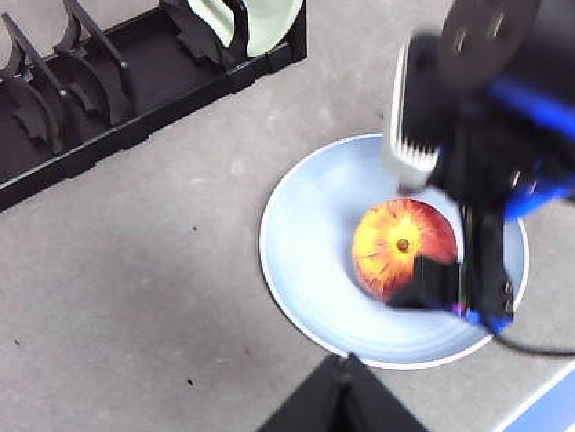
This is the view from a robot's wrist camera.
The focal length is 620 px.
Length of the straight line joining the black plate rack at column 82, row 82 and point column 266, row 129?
~158 millimetres
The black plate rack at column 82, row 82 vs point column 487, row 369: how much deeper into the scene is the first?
Just about 128 millimetres.
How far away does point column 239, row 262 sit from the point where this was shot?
It's 476 millimetres away.
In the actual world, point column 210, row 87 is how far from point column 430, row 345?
Estimated: 285 millimetres.
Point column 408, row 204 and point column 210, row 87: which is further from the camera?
Point column 210, row 87 is further.
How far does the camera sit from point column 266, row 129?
It's 542 millimetres away.
